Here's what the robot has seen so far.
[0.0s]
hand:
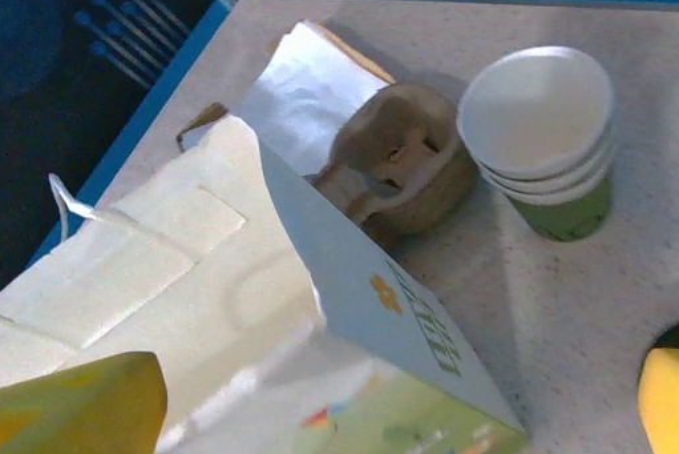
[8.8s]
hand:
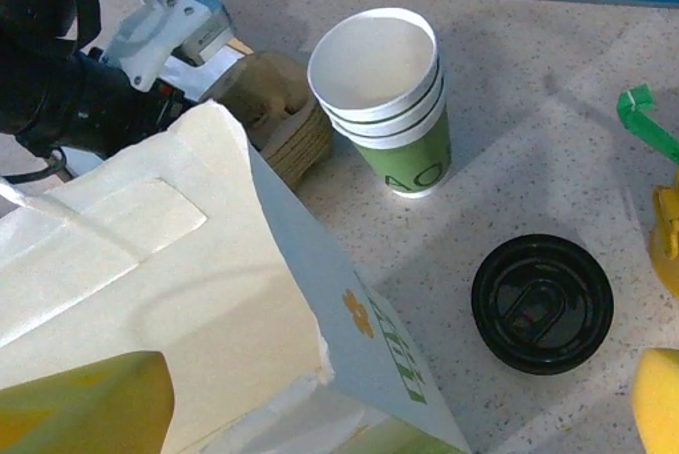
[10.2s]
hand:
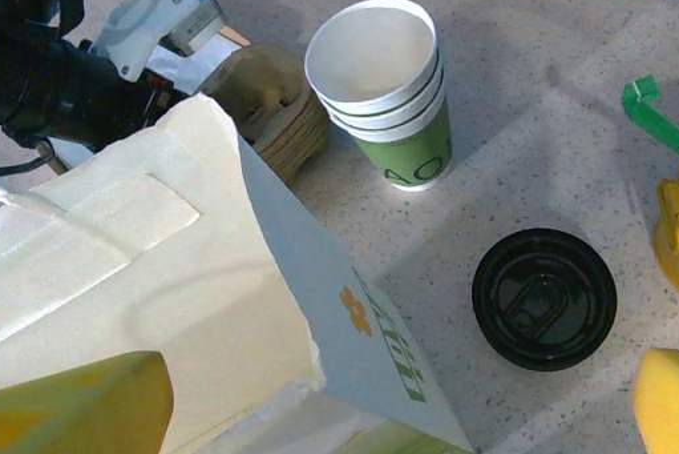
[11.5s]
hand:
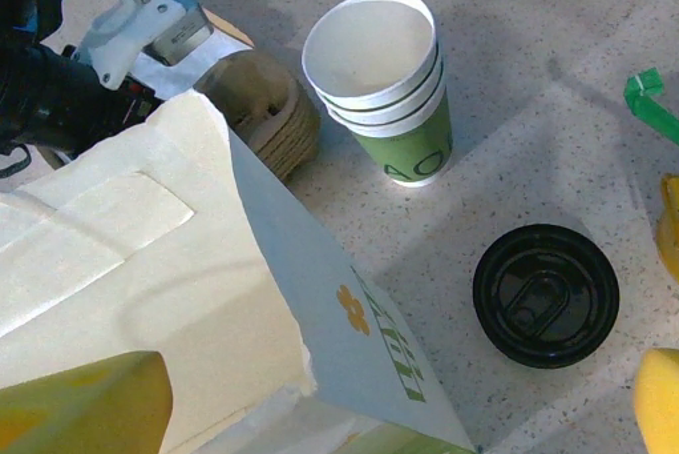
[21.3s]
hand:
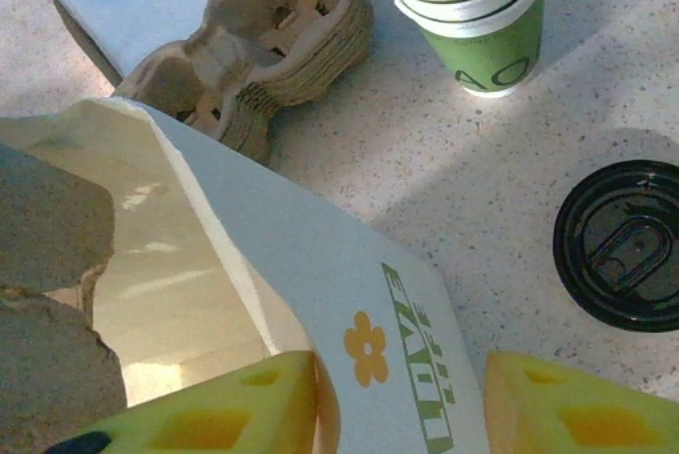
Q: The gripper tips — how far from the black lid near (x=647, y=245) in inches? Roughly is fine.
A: 9 inches.
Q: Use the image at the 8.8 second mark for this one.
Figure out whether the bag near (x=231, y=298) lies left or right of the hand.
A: Left.
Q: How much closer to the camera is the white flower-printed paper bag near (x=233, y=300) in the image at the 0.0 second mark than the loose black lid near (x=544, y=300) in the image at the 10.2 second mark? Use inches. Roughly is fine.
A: 3 inches.
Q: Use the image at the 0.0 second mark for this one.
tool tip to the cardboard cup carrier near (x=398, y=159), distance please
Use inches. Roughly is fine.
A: 14 inches.
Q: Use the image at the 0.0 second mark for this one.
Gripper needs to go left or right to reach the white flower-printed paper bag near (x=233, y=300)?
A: Left.
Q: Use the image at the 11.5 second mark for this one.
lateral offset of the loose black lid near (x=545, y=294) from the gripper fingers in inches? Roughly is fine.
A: Right: 4 inches.
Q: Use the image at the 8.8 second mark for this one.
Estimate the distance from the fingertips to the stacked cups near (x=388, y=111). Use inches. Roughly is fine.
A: 10 inches.
